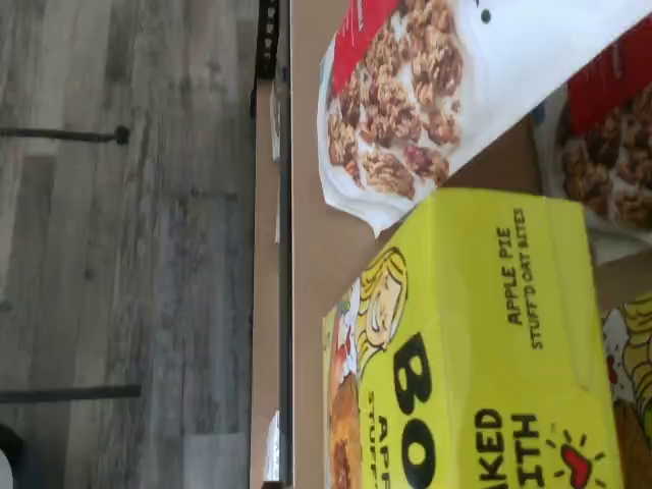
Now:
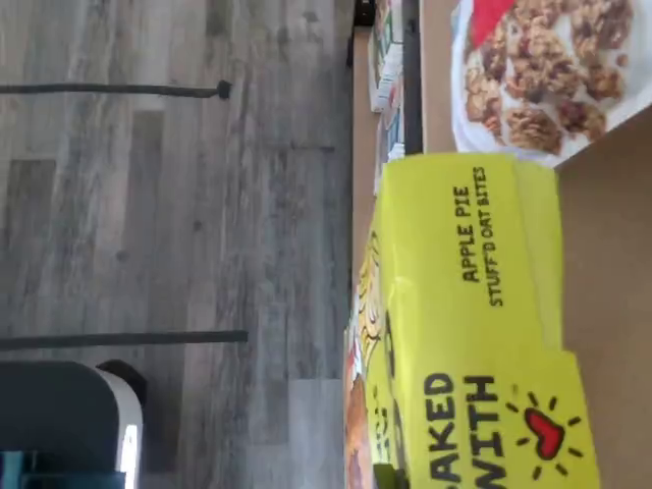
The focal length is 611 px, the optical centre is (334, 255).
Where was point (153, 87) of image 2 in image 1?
[46, 131]
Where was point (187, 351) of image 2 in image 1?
[73, 409]
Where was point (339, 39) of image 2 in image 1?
[242, 89]
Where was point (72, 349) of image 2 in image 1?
out of view
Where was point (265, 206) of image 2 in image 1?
[163, 253]
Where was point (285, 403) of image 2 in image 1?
[180, 462]
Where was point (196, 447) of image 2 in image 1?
out of view
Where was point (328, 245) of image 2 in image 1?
[229, 293]
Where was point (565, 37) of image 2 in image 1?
[407, 84]
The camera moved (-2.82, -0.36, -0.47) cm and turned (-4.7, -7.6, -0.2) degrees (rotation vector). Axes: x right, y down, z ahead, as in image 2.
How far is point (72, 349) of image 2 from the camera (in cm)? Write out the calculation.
In image 1: out of view, so can't triangulate
Estimated depth ≈ 100.9 cm
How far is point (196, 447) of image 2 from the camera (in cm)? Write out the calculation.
In image 1: out of view, so can't triangulate
Estimated depth ≈ 96.9 cm
